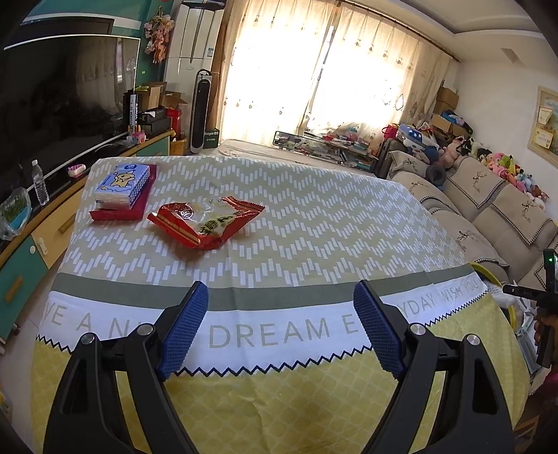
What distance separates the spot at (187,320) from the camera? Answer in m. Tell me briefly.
Looks like 0.086 metres.
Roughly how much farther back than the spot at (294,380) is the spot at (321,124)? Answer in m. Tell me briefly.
2.391 metres more distance.
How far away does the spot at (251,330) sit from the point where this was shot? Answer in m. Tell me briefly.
0.149 metres.
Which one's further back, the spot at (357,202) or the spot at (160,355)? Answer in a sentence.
My answer is the spot at (357,202).
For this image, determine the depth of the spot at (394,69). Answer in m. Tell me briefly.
1.936 metres.
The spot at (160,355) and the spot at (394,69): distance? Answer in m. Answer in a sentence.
It comes to 3.141 metres.
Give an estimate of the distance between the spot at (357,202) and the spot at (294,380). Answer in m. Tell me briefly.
Estimated: 0.302 metres.
